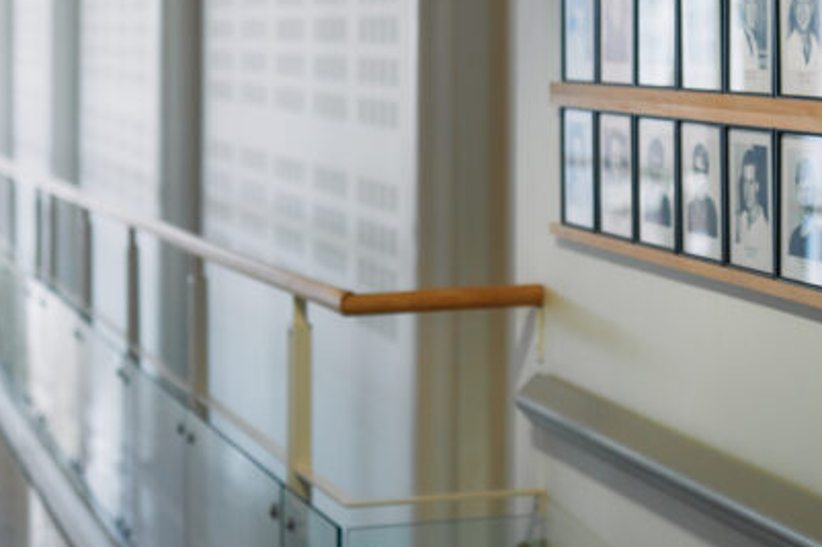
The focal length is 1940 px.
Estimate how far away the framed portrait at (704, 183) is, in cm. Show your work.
Edges: (701, 124), (701, 257)
True span ≈ 25.1 cm
Apparent span = 257 − 124 = 133 px
Depth = focal length × true span ÷ apparent span = 1940 × 25.1 ÷ 133 = 366.1 cm
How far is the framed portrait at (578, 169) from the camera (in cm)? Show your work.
Edges: (578, 108), (579, 228)
True span ≈ 26.3 cm
Apparent span = √((579 − 578)² + (228 − 108)²) = 120 px
Depth = focal length × true span ÷ apparent span = 1940 × 26.3 ÷ 120 = 425.2 cm
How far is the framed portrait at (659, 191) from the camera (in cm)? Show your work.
Edges: (657, 119), (657, 247)
True span ≈ 25.5 cm
Apparent span = 247 − 119 = 128 px
Depth = focal length × true span ÷ apparent span = 1940 × 25.5 ÷ 128 = 386.5 cm
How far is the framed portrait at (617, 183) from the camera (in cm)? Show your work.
Edges: (616, 114), (615, 236)
True span ≈ 25.5 cm
Apparent span = √((616 − 615)² + (236 − 114)²) = 122 px
Depth = focal length × true span ÷ apparent span = 1940 × 25.5 ÷ 122 = 405.5 cm
